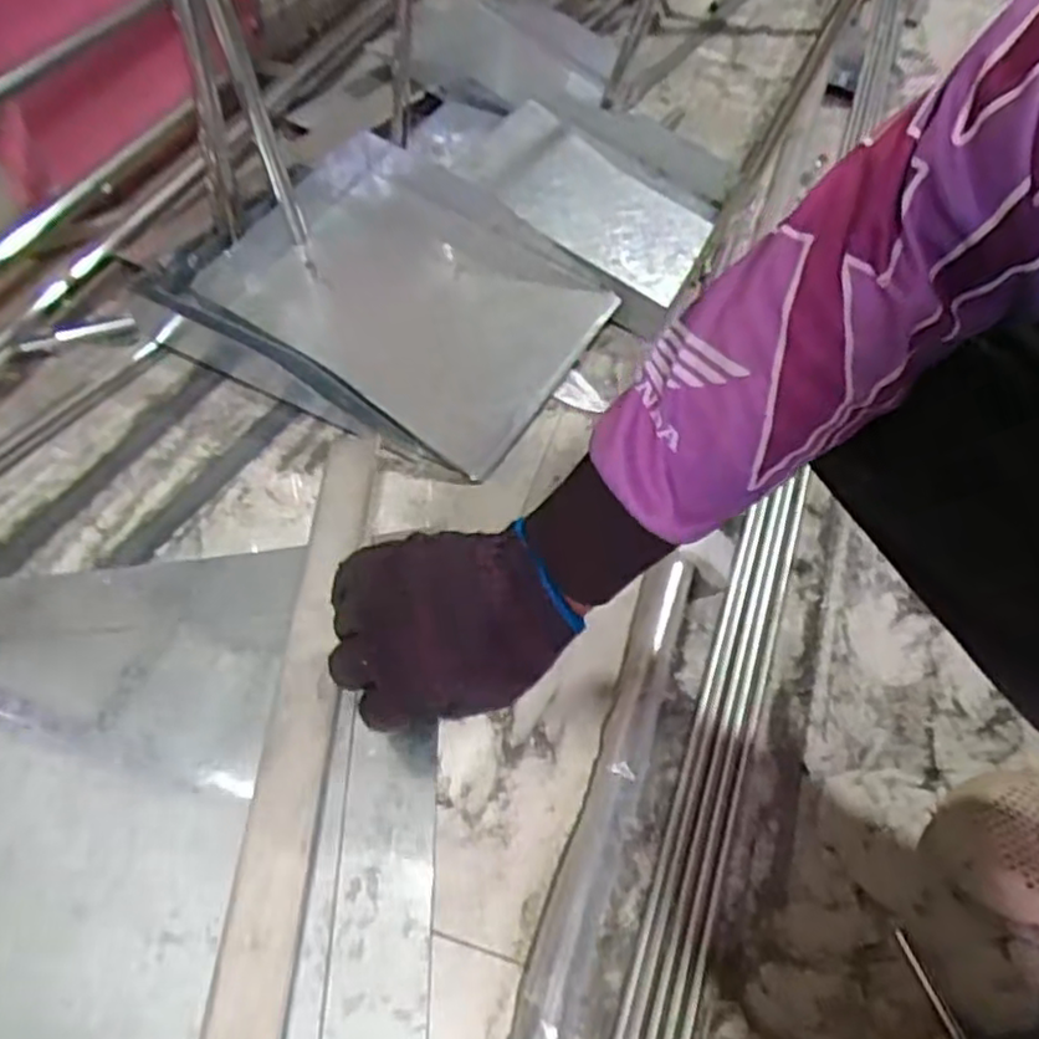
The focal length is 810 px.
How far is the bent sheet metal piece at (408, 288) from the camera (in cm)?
79.0
